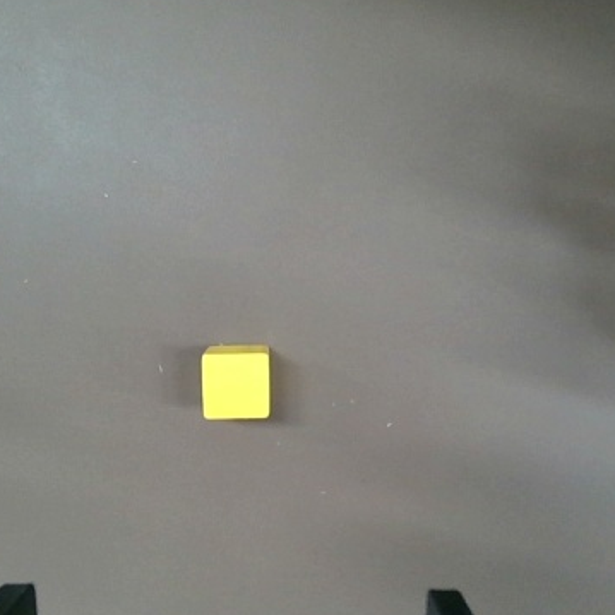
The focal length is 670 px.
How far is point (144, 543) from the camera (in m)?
0.568
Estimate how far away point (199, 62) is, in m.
0.503
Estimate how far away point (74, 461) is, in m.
0.557
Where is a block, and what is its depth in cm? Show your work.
Position in the image: (235, 384)
Edge pixels: (236, 345), (236, 420)
Span in the image = 420 - 345 = 75 px
True span ≈ 5.7 cm
Distance = focal length × true span / span in the image = 670 × 5.7 / 75 = 50.9 cm
